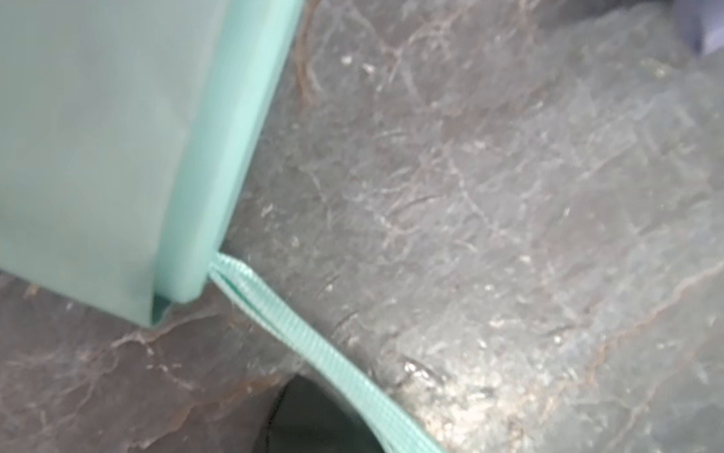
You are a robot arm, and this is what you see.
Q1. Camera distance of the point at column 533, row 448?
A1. about 3.9 inches

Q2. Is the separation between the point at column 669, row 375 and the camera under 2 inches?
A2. no

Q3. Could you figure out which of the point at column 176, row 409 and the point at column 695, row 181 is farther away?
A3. the point at column 695, row 181

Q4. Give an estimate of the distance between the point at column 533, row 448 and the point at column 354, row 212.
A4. about 2.5 inches

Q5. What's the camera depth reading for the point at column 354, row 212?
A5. about 3.5 inches

